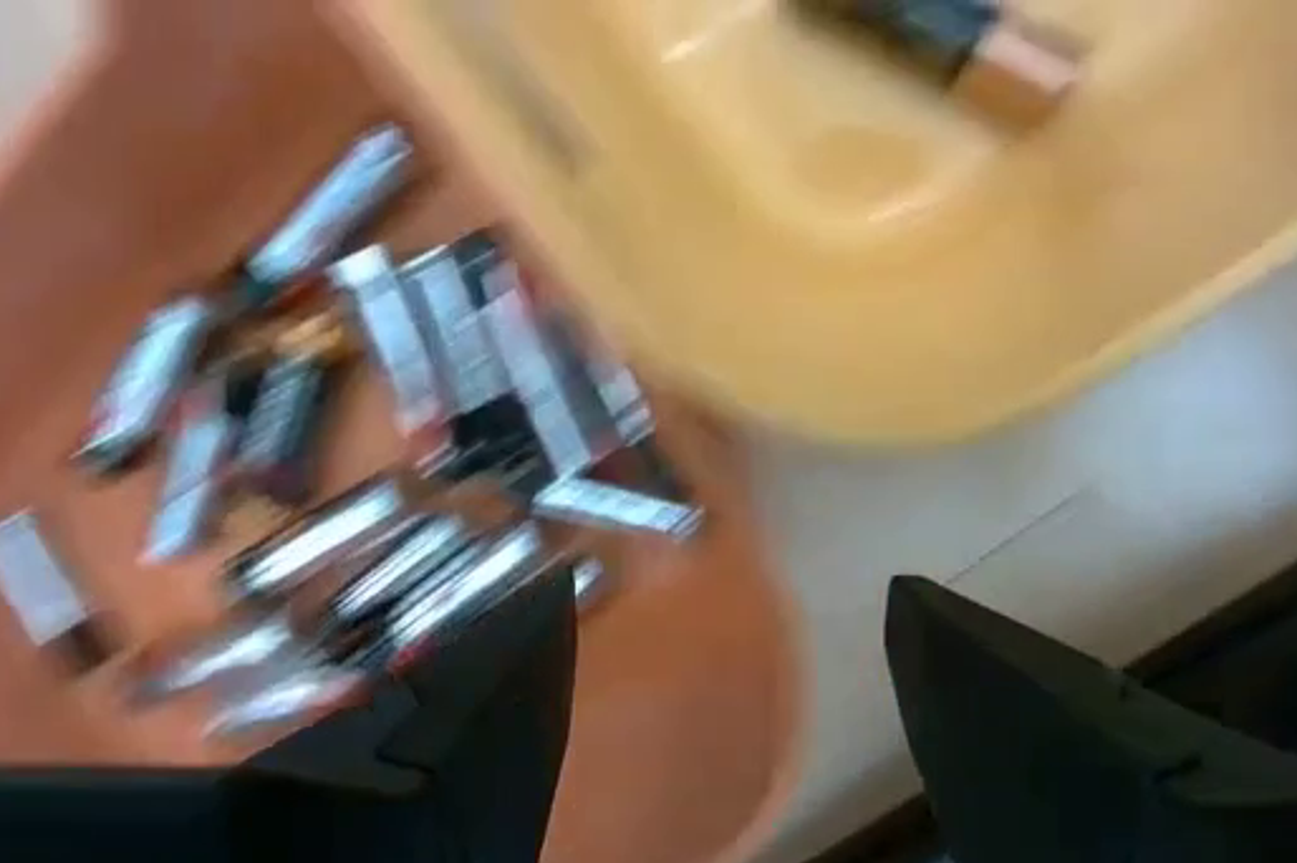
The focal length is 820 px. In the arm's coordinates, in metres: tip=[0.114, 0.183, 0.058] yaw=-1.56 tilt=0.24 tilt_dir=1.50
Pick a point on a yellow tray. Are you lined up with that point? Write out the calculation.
Yellow tray: pixel (876, 266)
Where the gripper would land: (782, 455)
Offset right in the picture ≈ 0.014 m
Offset up in the picture ≈ 0.039 m
Picture right, in the arm's axes = (cos(yaw), sin(yaw)) = (cos(-1.56), sin(-1.56)) = (0.011, -1.000)
Picture up, in the arm's axes = (-sin(yaw), cos(yaw)) = (1.000, 0.011)
Move = offset right × picture right + offset up × picture up = 0.014 × (0.011, -1.000) + 0.039 × (1.000, 0.011) = (0.039, -0.014) m
Goal = tip + move = (0.114, 0.183) + (0.039, -0.014) = (0.153, 0.169) m
Length of the move = √(0.039² + (-0.014)²) = 0.041 m
Lined up (within 0.02 m)? 0.041 ≥ 0.02, so no
